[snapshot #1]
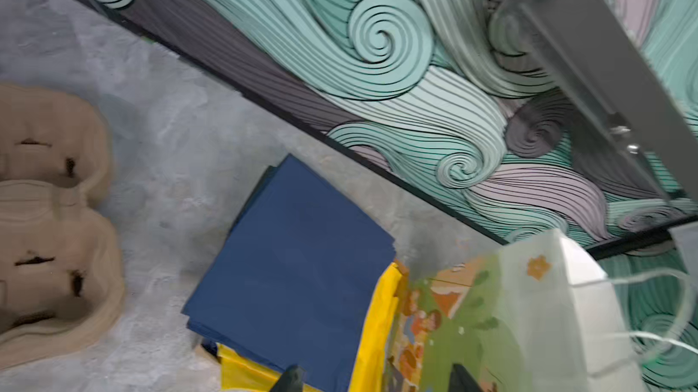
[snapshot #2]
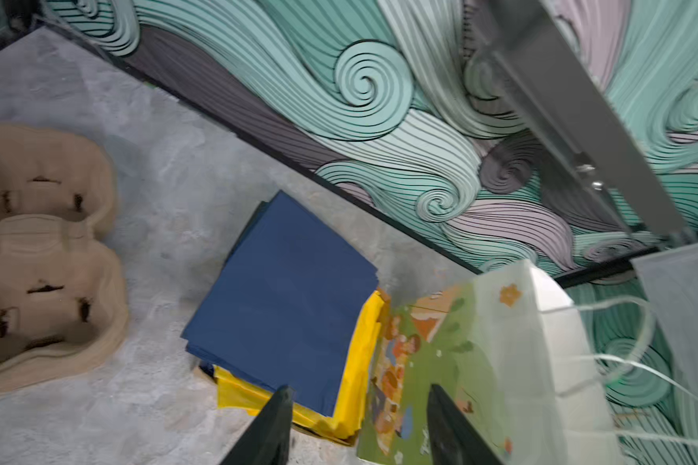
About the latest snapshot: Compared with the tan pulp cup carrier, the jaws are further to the right in the image.
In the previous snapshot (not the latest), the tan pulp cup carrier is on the left.
